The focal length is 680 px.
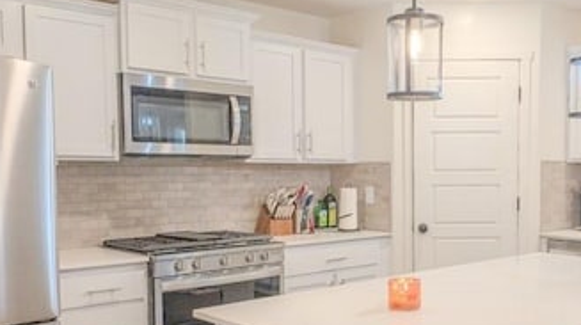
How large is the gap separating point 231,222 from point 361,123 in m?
1.16

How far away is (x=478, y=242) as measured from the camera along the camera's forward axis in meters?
4.47

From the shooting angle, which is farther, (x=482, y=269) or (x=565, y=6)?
(x=565, y=6)

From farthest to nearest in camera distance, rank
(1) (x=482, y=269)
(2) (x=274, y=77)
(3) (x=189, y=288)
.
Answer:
(2) (x=274, y=77)
(3) (x=189, y=288)
(1) (x=482, y=269)

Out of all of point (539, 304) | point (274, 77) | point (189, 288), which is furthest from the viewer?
point (274, 77)

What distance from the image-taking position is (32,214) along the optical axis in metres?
3.00

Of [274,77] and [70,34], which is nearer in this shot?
[70,34]

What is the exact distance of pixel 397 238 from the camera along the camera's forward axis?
459cm

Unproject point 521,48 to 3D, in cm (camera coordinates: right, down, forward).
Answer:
(155, -77, 444)

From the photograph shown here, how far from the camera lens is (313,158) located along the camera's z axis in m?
4.66

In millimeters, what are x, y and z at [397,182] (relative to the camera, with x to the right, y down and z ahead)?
(732, 133, 4602)

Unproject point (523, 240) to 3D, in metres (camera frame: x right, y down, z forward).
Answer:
(1.56, 0.52, 4.37)

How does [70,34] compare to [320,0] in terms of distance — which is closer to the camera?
[70,34]

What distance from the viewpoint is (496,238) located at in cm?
444

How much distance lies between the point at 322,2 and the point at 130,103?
5.26ft

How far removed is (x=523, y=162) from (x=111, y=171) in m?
2.59

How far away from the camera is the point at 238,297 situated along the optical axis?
3.84 m

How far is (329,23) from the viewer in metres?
5.18

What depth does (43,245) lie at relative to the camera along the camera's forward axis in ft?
9.90

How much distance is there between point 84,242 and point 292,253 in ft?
3.78

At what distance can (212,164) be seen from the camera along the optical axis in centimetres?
447

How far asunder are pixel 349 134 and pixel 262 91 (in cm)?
75

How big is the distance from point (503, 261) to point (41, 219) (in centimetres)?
204
